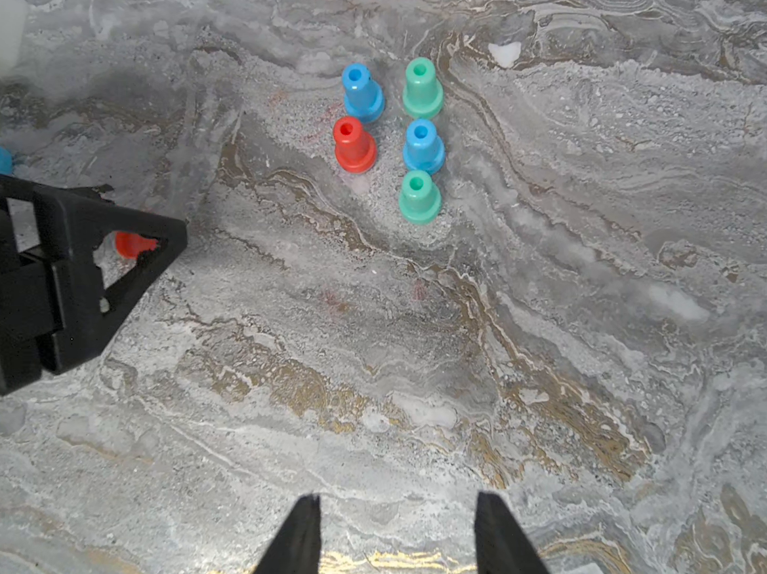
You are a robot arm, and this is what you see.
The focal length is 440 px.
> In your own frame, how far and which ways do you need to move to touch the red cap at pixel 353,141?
1.2 in to the left; 1.4 in up; 7.8 in forward
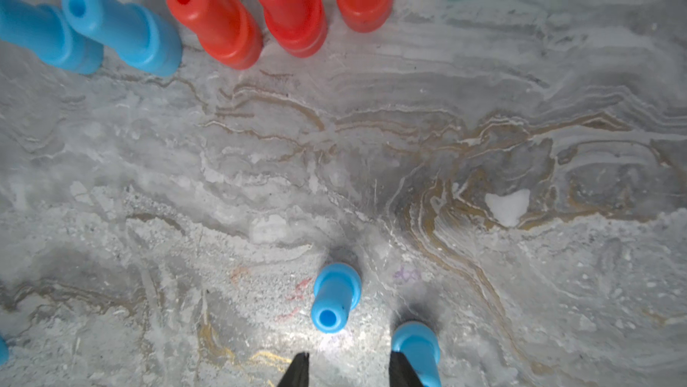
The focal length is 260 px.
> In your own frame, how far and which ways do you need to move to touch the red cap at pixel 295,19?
1.0 in to the left; 4.3 in up; 2.6 in forward
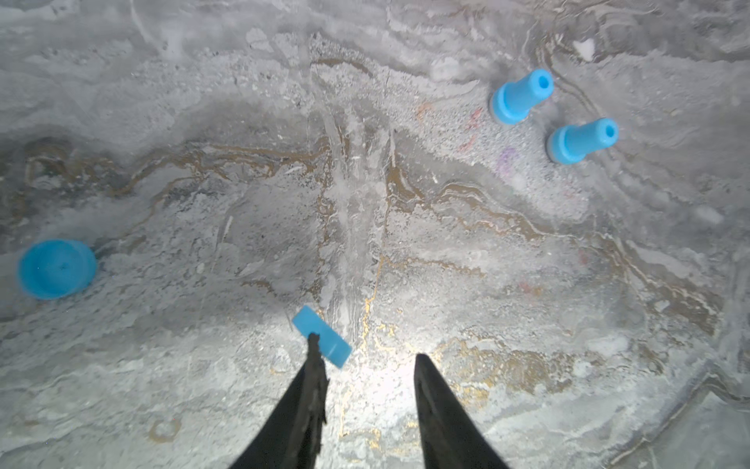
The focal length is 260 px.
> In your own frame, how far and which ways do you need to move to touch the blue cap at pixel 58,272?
5.7 in to the left; 0.5 in up; 1.5 in forward
